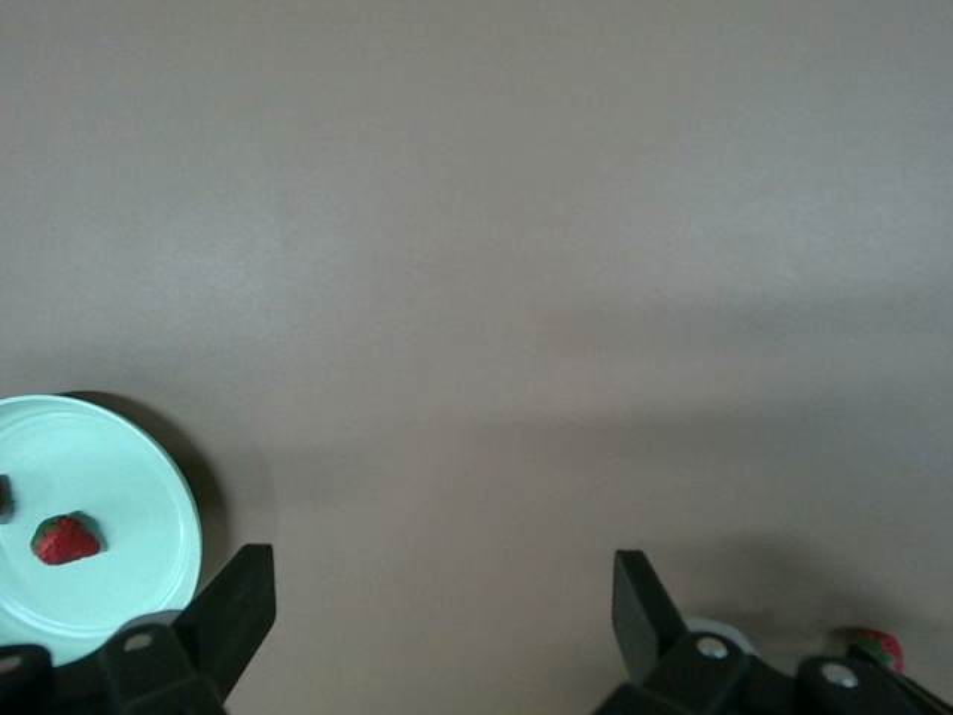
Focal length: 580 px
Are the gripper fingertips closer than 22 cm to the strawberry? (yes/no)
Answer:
No
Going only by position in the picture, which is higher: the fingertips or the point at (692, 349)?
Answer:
The point at (692, 349)
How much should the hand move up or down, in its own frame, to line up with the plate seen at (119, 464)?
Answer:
Down: 2.8 cm
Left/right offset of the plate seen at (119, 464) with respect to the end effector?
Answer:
Left: 24.1 cm
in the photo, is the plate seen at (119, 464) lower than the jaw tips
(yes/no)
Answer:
No
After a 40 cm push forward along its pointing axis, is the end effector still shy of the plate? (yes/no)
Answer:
No
